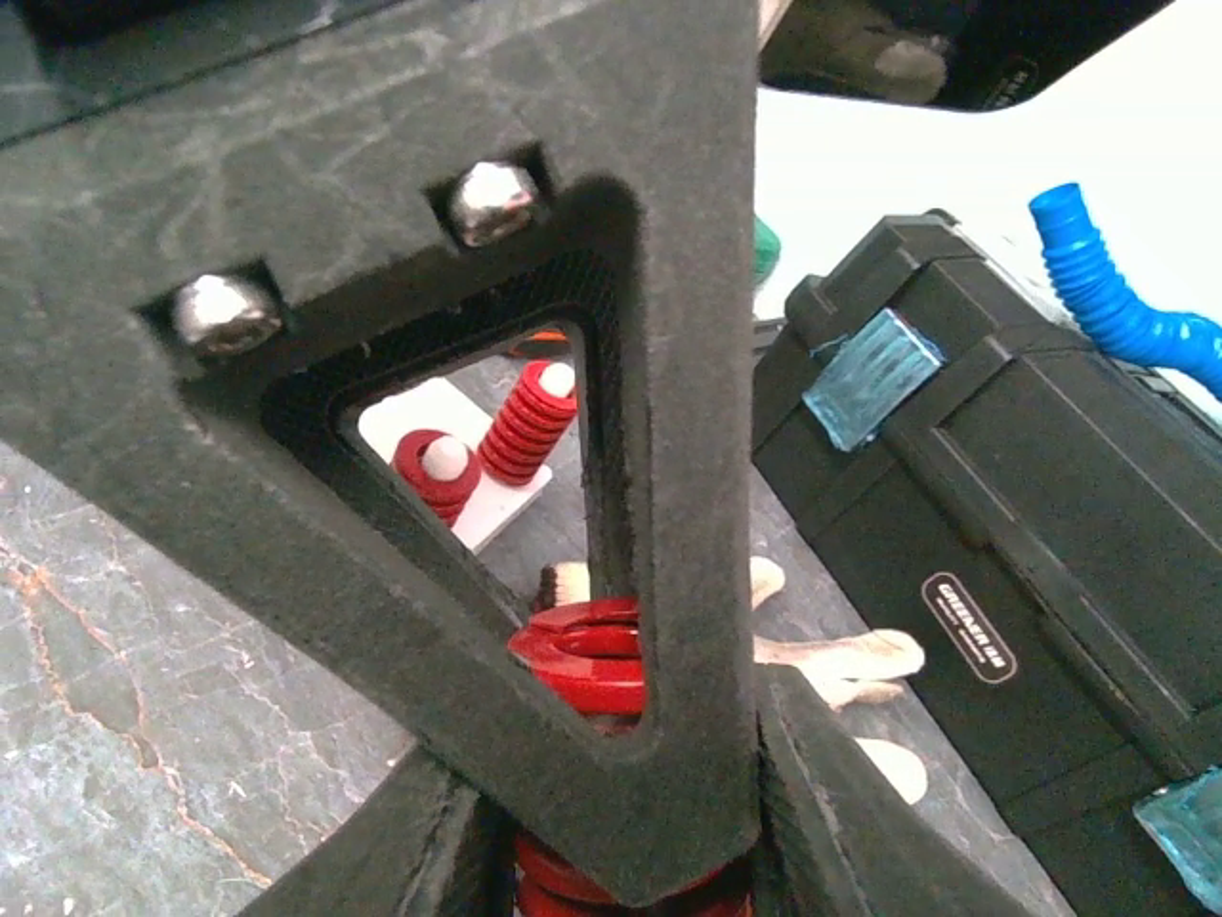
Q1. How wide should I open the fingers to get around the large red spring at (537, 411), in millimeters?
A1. 28 mm

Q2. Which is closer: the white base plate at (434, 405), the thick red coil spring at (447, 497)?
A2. The thick red coil spring

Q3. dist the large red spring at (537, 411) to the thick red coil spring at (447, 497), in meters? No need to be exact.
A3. 0.07 m

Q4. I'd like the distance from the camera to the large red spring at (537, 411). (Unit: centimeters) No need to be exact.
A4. 31 cm

